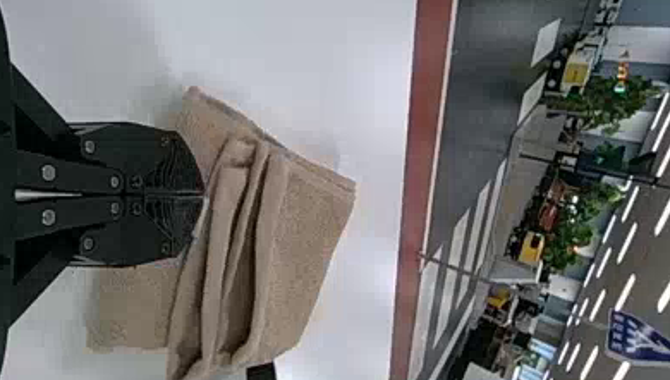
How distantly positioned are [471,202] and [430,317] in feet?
5.33

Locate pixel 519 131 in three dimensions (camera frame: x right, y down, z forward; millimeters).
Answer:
(3120, -989, 6351)

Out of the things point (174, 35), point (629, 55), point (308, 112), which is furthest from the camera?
point (629, 55)

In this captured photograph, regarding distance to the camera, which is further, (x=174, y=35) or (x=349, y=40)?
(x=349, y=40)

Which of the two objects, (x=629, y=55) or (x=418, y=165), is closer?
(x=418, y=165)

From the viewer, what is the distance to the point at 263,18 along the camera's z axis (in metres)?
0.28

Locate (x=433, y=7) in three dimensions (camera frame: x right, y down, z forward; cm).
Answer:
(66.7, -123.4, 253.6)

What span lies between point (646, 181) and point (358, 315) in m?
6.59

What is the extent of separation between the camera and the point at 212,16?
246 millimetres

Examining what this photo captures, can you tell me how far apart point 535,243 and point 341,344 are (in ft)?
30.09

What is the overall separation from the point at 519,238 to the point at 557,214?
235.2cm

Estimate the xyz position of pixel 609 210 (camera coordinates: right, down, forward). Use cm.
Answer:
(825.0, 62.3, 1129.3)

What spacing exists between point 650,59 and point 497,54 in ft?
35.32

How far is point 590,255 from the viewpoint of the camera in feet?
36.74

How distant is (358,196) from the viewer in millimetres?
484

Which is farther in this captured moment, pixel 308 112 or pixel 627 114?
pixel 627 114

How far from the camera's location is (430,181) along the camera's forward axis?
347.9 centimetres

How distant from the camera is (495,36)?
3849mm

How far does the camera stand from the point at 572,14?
317.57 inches

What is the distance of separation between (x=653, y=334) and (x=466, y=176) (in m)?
2.22

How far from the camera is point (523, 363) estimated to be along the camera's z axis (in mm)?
8654

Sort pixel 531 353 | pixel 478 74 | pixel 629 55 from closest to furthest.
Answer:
pixel 478 74
pixel 531 353
pixel 629 55

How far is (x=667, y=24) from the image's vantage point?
35.769 feet
